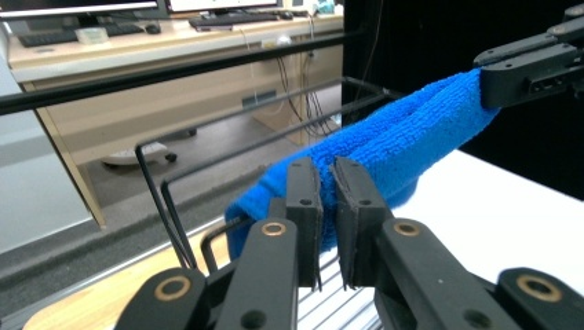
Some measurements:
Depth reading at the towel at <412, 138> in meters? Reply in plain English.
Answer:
The towel at <412, 138> sits 0.15 m from the camera.
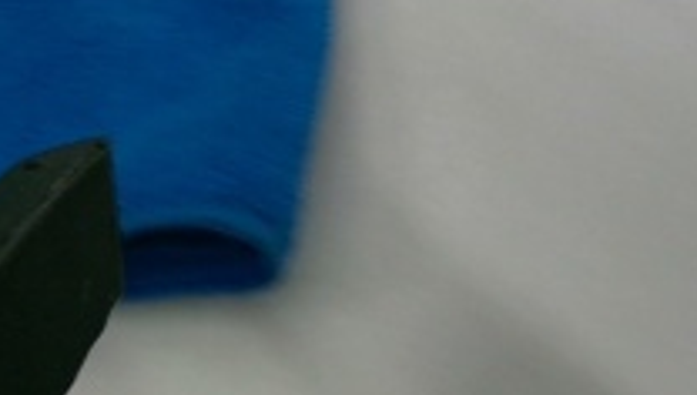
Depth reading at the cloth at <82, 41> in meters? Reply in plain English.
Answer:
The cloth at <82, 41> sits 0.20 m from the camera.
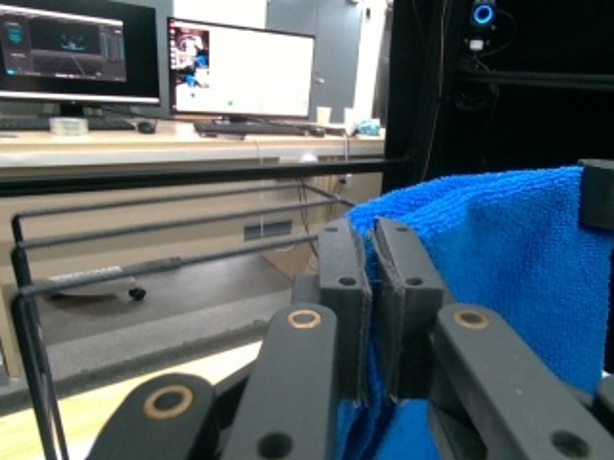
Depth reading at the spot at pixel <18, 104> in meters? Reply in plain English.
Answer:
The spot at pixel <18, 104> sits 1.51 m from the camera.
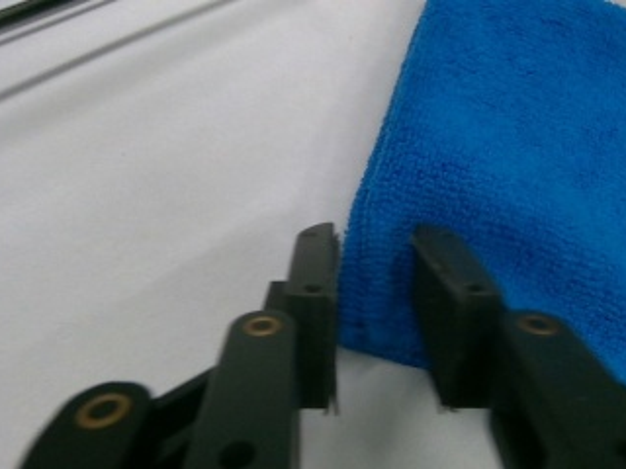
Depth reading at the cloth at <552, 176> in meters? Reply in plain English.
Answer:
The cloth at <552, 176> sits 0.12 m from the camera.
